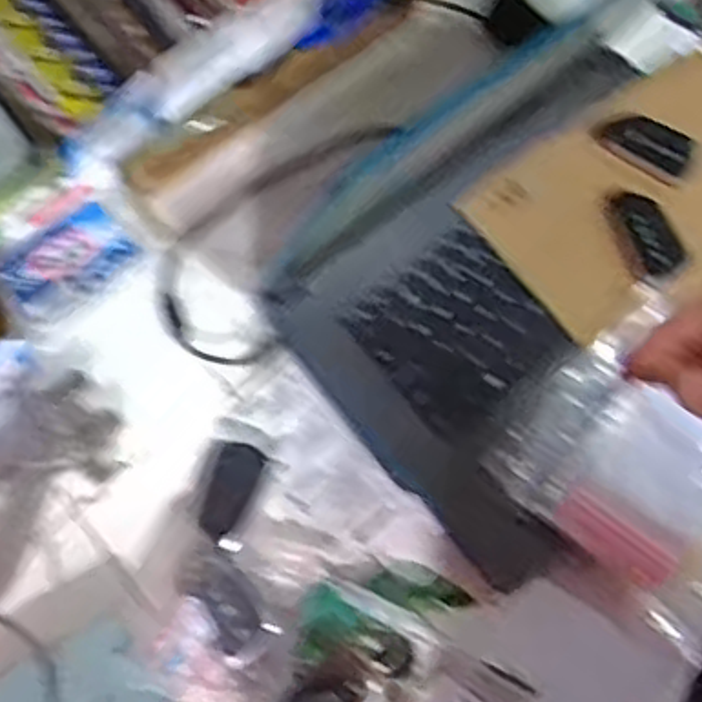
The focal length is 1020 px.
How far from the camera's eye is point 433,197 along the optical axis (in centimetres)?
69.8

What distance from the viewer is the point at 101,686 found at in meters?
0.57

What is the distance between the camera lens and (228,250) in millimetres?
675

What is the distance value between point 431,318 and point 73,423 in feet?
0.77

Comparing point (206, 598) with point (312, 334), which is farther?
point (312, 334)

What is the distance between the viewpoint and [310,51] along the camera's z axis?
74.0 cm

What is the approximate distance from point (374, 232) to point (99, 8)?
0.758 ft

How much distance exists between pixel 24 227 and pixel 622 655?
44.3cm

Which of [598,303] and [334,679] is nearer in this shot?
[334,679]

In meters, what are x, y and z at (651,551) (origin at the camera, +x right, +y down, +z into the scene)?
(0.173, 0.114, 0.620)

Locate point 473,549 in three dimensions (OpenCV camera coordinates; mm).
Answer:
(72, 116, 633)

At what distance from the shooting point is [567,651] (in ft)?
2.06

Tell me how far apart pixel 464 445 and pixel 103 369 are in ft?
0.75

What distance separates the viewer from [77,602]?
60.8 centimetres

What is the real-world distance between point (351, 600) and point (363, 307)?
17.9 centimetres

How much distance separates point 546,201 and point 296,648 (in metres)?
0.33

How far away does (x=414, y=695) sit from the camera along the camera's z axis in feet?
1.98

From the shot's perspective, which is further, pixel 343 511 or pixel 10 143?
pixel 343 511

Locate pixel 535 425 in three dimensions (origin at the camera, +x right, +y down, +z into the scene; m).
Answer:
(0.112, 0.044, 0.643)

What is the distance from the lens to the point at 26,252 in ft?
2.07

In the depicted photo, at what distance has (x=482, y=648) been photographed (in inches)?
24.48
